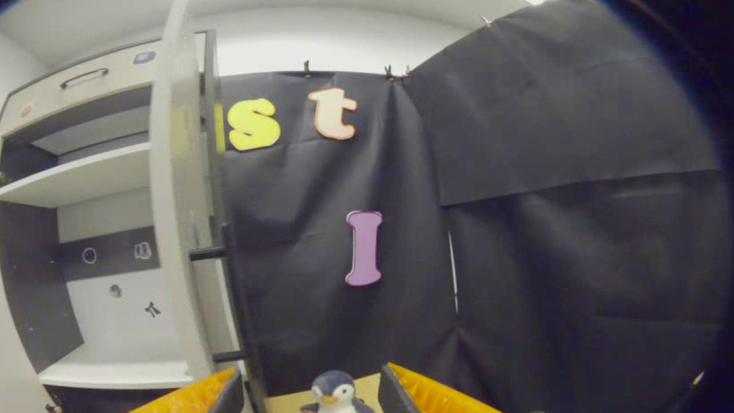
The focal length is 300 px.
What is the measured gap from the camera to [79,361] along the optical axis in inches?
11.90

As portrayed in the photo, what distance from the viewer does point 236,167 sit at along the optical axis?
36.30 inches

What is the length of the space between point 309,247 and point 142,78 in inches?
30.46

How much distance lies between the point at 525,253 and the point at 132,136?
1.230 m

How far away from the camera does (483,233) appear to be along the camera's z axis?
99.4 cm

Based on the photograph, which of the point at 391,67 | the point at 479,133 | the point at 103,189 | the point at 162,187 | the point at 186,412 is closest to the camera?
the point at 186,412

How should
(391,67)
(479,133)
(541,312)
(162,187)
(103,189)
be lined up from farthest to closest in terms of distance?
(391,67) > (479,133) > (541,312) > (103,189) > (162,187)

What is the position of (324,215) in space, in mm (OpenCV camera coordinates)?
(-147, 35, 995)

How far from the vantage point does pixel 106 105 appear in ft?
1.213

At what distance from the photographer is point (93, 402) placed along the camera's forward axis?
30.2 cm

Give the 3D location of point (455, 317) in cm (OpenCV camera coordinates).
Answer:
(39.4, 49.6, 108.8)

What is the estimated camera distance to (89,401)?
0.290 m

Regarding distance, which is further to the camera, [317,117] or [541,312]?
[317,117]

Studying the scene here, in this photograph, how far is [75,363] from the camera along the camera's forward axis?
28.6cm

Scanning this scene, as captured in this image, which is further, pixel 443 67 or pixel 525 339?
pixel 443 67

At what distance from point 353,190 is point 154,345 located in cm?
85.7

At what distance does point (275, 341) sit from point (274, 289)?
21.5 centimetres

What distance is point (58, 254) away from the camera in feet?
1.346

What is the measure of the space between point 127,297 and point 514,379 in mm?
1338

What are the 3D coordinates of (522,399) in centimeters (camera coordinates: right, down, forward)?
(66.2, 74.8, 74.2)

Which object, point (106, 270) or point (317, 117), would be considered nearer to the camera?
point (106, 270)

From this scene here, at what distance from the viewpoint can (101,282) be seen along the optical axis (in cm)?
48.3

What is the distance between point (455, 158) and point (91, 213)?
120.5 cm
